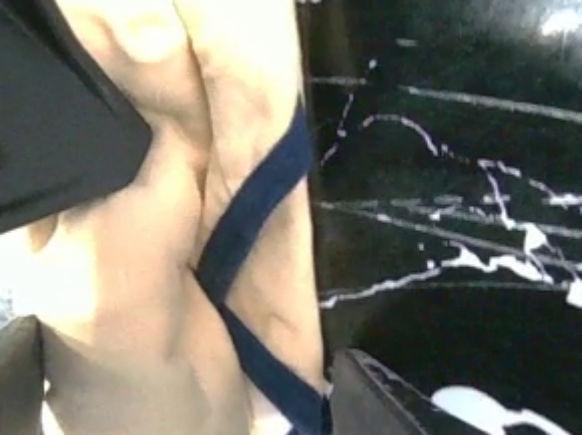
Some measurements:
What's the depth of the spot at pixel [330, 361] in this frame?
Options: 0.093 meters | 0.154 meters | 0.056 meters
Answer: 0.154 meters
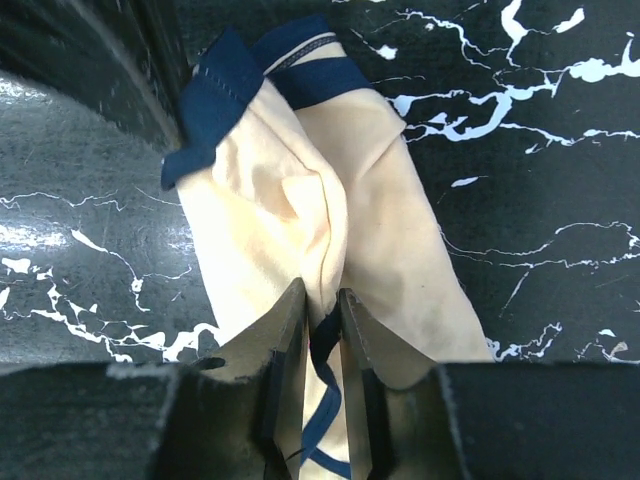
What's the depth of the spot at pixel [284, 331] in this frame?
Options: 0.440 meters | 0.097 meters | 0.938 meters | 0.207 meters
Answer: 0.097 meters
